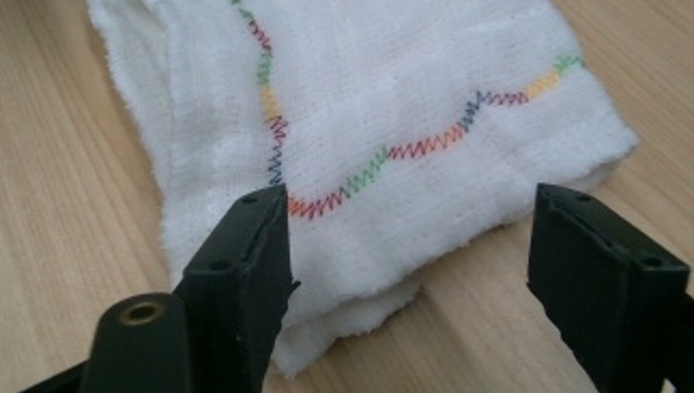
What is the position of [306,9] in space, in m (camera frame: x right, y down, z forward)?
(-0.012, -0.057, 0.142)

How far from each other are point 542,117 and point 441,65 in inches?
1.25

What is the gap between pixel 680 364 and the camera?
0.213 ft

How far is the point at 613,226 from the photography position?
7.5 cm

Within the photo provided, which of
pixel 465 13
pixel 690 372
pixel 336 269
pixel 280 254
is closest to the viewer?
pixel 690 372

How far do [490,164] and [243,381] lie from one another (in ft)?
0.276

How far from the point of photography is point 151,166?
0.144 meters

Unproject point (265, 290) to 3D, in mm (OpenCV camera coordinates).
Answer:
(-13, 15, 77)

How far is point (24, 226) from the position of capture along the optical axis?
0.135 m

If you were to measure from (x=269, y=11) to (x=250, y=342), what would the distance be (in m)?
0.105

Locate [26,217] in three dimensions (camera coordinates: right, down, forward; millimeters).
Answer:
(-90, 6, 136)

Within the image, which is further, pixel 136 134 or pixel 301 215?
pixel 136 134

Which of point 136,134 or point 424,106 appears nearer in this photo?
point 424,106

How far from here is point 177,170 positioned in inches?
4.63

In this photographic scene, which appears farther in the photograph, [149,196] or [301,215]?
[149,196]

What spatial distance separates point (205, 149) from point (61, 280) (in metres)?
0.054

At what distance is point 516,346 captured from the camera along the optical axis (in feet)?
0.412

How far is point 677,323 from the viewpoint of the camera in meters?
0.065

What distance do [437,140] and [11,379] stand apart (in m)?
0.121

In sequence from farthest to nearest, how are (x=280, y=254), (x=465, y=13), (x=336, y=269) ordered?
(x=465, y=13)
(x=336, y=269)
(x=280, y=254)

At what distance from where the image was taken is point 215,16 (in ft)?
0.431

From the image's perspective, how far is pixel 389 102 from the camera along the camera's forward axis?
12.9cm
